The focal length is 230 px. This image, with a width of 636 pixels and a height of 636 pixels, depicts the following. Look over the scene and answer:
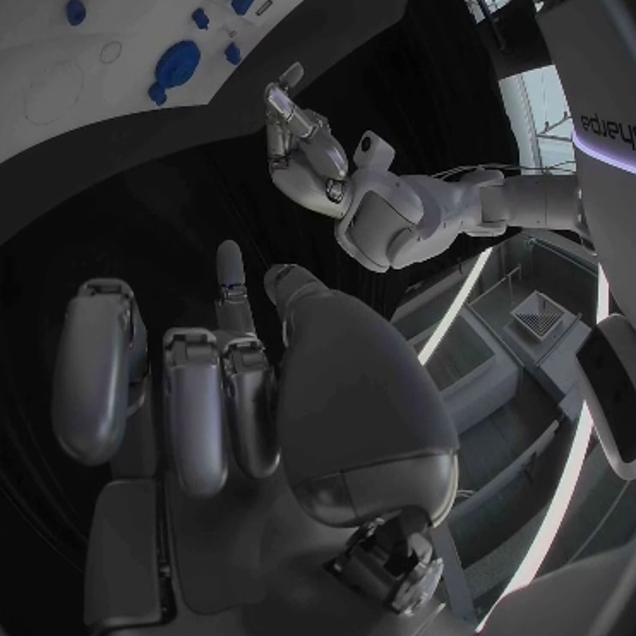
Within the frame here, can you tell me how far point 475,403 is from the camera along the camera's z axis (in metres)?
1.944

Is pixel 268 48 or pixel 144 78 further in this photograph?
pixel 268 48

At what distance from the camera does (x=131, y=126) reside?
21.2cm

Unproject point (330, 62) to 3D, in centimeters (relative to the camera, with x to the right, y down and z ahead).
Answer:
(6.0, -59.6, 51.7)

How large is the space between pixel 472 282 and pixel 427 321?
0.951 meters

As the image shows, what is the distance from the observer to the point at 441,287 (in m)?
2.985

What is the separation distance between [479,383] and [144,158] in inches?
104.83

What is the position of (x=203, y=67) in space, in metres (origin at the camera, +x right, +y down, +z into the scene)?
(-0.153, -0.291, 0.225)

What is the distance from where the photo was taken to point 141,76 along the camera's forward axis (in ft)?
0.501

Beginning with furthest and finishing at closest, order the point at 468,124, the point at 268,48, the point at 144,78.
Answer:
the point at 468,124, the point at 268,48, the point at 144,78

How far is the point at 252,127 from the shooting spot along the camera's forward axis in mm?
645

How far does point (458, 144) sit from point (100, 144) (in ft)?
5.410

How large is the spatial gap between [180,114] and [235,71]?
0.117 meters

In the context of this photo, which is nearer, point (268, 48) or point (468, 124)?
point (268, 48)

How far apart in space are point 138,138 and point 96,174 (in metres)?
0.084

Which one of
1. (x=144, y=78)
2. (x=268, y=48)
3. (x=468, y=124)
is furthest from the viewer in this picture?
(x=468, y=124)

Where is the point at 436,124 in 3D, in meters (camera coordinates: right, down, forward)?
(0.709, -0.862, 1.060)

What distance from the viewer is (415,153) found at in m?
1.127

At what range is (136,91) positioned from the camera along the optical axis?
0.543 ft

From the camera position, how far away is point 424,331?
8.647 feet

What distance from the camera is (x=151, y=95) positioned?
184mm

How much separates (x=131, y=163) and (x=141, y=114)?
0.122 meters
